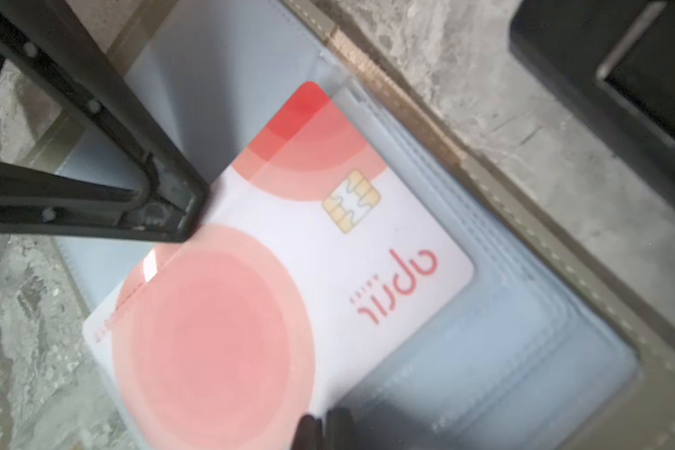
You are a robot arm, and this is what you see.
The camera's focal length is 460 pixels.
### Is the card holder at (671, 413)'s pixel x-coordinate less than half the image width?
no

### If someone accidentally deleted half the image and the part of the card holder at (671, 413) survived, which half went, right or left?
left

